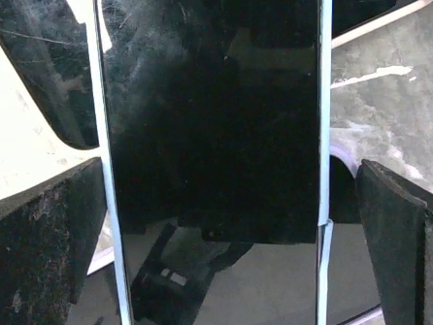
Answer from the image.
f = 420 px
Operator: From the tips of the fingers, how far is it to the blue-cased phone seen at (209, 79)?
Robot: Around 34 mm.
